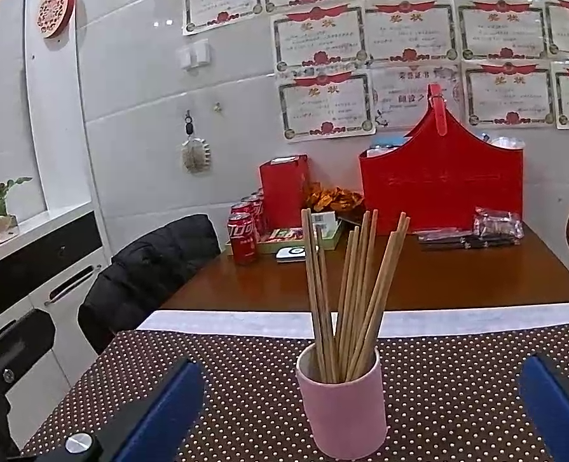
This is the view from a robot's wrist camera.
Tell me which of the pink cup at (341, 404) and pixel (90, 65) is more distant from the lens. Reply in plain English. Probably pixel (90, 65).
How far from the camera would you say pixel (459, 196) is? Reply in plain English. 88.7 centimetres.
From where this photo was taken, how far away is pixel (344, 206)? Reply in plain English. That's 105.4 centimetres.
